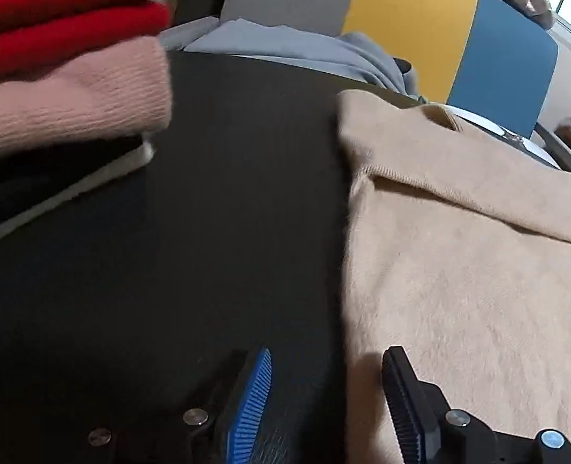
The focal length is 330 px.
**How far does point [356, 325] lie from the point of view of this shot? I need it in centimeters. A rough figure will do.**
Point [356, 325] sits about 14 cm away.

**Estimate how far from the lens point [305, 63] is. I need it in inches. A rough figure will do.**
Estimated at 27 in.

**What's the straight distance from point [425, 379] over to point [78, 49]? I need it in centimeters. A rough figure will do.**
roughly 24 cm

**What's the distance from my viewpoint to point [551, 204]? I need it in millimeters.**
The depth is 264 mm.

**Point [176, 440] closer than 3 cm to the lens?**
No

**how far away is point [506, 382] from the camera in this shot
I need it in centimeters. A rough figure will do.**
12 cm, roughly.

